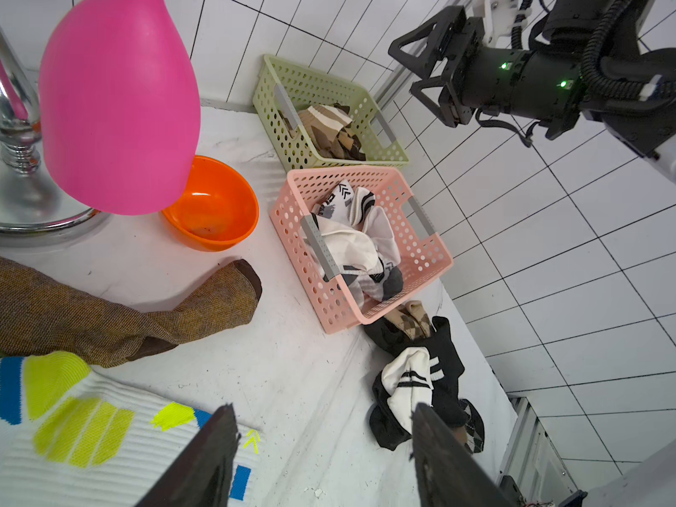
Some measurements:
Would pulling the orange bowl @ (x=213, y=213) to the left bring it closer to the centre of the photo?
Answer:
no
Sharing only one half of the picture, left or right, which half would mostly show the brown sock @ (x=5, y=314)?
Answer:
left
